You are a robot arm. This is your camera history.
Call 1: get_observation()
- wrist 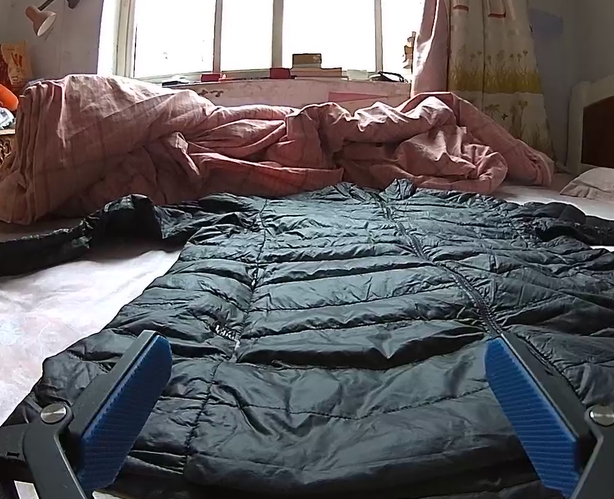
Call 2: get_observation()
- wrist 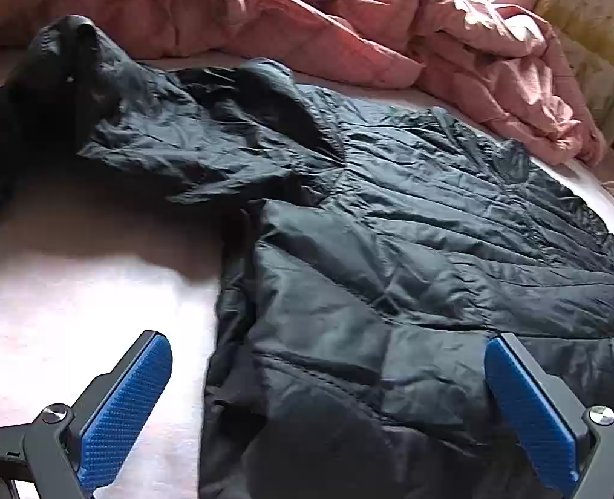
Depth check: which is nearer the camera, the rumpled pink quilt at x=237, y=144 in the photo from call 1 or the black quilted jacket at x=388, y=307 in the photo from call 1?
black quilted jacket

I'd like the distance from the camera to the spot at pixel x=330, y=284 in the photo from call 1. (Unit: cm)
31.7

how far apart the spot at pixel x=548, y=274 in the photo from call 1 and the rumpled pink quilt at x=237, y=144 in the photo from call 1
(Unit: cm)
66.2

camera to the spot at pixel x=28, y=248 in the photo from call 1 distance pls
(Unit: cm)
34.0

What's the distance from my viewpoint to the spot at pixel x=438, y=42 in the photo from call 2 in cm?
56.0

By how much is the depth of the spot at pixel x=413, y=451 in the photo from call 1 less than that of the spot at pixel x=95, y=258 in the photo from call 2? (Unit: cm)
2.9

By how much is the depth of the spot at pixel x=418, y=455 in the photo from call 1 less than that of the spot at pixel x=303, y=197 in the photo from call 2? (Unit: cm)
9.2

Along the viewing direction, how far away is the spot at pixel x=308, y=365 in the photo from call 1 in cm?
20.8

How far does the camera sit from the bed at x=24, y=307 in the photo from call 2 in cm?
12.0

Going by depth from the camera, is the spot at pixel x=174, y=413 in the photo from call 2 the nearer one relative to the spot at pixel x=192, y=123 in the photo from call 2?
yes

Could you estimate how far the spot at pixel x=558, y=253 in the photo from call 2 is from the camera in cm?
30.2

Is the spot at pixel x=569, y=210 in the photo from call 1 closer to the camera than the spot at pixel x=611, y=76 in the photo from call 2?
yes

